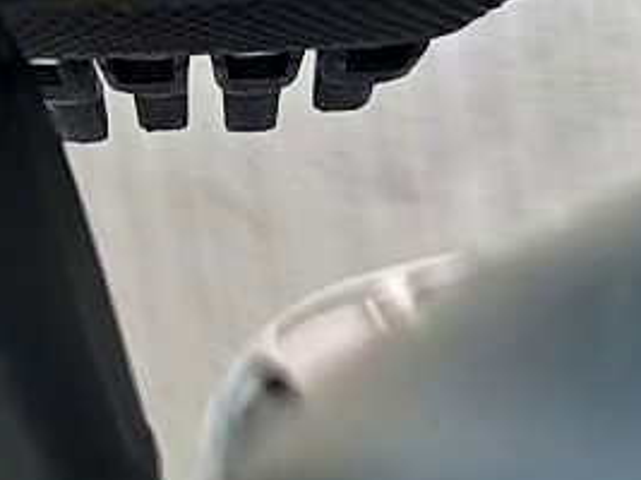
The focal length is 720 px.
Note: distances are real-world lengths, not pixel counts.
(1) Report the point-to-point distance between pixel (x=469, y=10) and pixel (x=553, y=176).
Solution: Roughly 593 mm in a straight line.
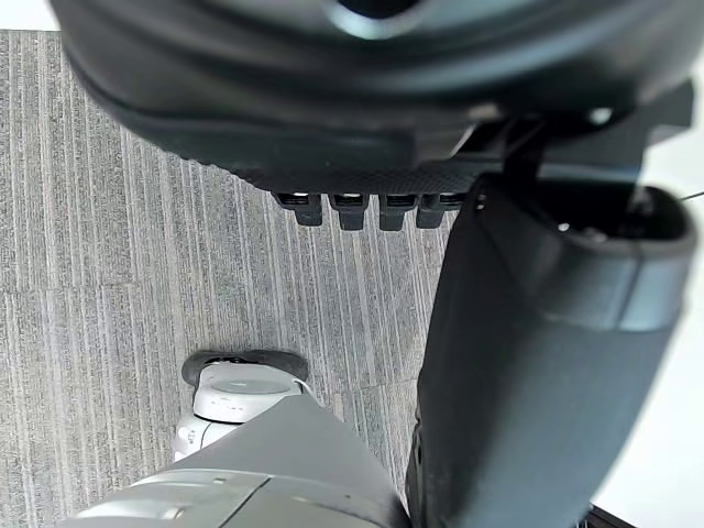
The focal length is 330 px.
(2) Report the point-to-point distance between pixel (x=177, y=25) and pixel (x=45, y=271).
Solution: Roughly 655 mm in a straight line.
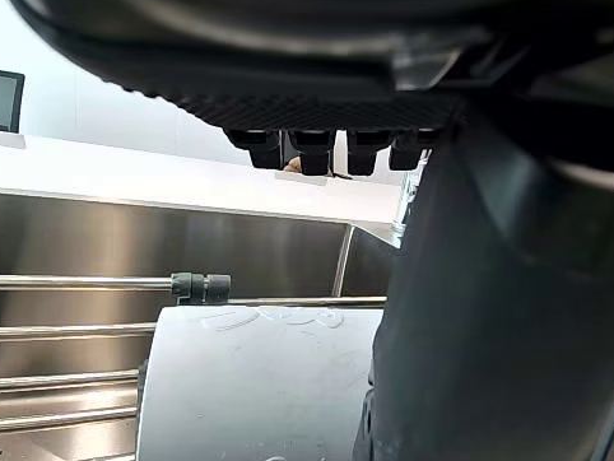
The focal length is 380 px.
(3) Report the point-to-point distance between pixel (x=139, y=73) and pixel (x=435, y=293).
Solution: Roughly 51 mm in a straight line.
